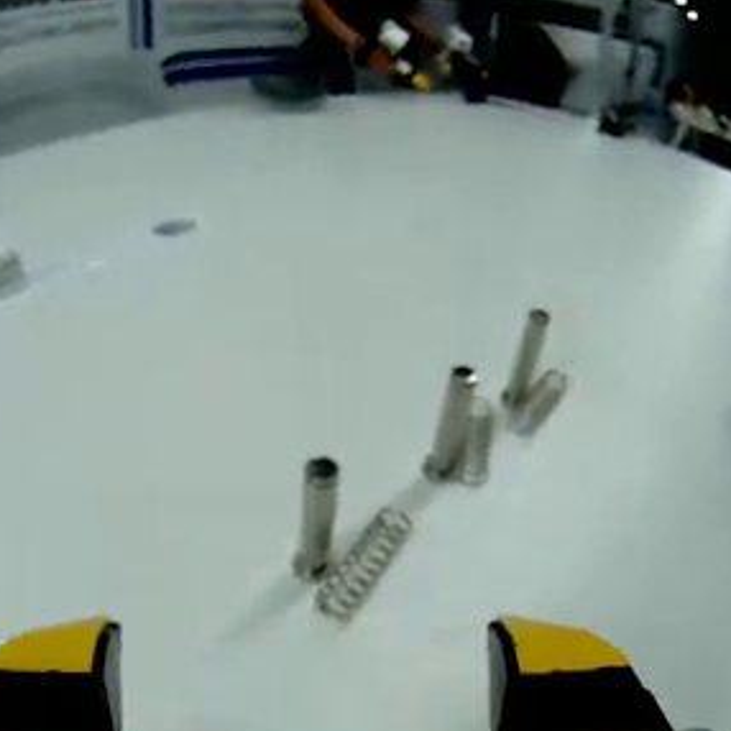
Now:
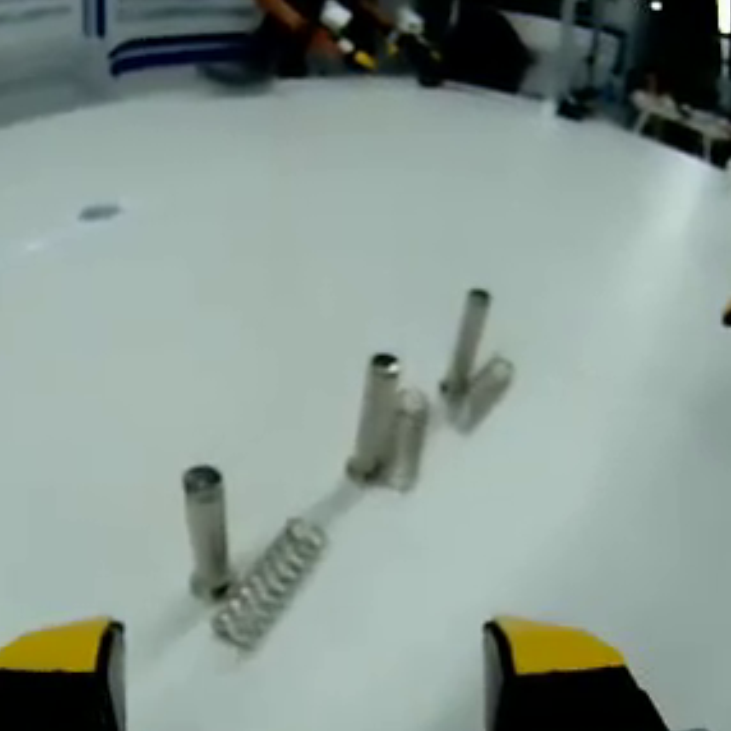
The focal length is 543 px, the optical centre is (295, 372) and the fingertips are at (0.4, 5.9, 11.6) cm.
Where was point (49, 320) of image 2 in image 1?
[137, 330]
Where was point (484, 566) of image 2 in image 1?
[543, 560]
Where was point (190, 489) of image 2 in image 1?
[309, 477]
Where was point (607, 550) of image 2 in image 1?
[648, 547]
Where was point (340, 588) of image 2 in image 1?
[423, 571]
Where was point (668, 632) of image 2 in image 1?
[698, 628]
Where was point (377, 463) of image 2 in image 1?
[451, 462]
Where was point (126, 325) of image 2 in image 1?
[211, 336]
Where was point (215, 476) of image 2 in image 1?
[332, 467]
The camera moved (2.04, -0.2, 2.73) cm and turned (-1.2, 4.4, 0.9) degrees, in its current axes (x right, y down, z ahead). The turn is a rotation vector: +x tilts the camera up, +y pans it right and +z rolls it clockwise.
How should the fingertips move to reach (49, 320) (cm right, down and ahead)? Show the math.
Match in image 1: (137, 330)
Lens distortion: too large to triangulate
Depth by eye ≈ 30.5 cm
Right of the camera ≈ -14.9 cm
Down from the camera ≈ -3.2 cm
Offset = (right, down, depth) - fingertips = (-14.9, -3.2, 30.5) - (0.4, 5.9, 11.6) = (-15.3, -9.1, 18.9) cm
Between the fingers? no
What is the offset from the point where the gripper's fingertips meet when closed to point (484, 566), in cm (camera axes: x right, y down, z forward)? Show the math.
Match in image 1: (543, 560)
Lens distortion: too large to triangulate
Depth by eye ≈ 18.8 cm
Right of the camera ≈ 7.2 cm
Down from the camera ≈ 7.3 cm
Offset = (right, down, depth) - fingertips = (7.2, 7.3, 18.8) - (0.4, 5.9, 11.6) = (6.8, 1.4, 7.2) cm
Between the fingers? no
